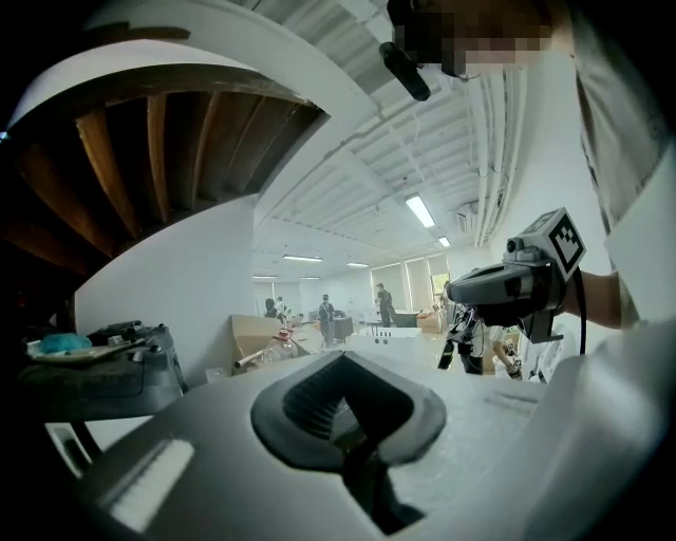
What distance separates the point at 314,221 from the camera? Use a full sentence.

From the lens, the point at 314,221 is about 106.0 in away.

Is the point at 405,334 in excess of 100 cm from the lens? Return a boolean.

true

